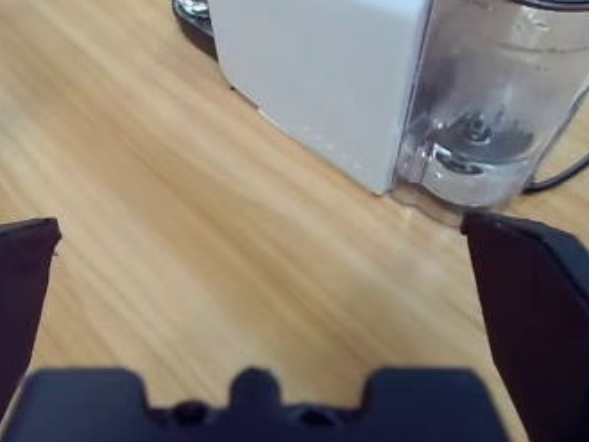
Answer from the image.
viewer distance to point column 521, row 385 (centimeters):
9.6
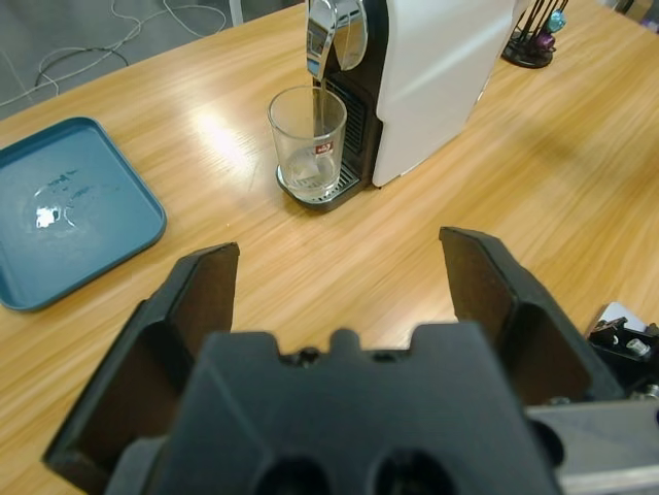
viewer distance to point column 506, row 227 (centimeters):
37.1
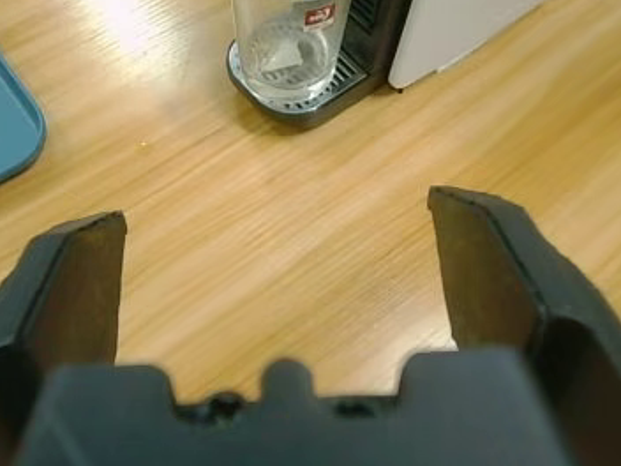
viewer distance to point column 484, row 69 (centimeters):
41.5
